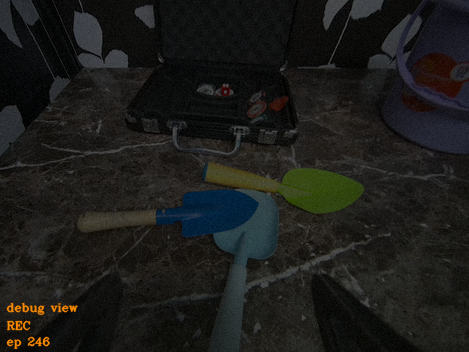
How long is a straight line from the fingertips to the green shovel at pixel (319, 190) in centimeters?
Around 23.5 cm
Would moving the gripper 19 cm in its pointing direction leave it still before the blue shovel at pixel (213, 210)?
Nope
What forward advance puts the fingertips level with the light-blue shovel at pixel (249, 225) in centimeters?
Around 11.5 cm
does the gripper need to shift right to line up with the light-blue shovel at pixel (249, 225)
Yep
